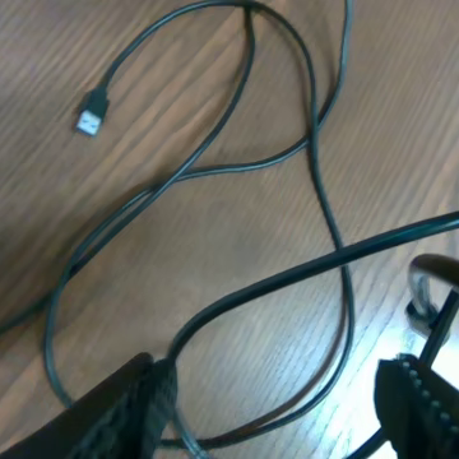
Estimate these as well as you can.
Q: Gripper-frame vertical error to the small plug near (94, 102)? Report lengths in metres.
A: It's 0.026 m up in the gripper's frame.
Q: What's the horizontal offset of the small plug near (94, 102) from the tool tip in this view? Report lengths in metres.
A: About 0.125 m left.
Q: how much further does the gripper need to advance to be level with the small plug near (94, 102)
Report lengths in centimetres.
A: That'd be 22.0 cm.
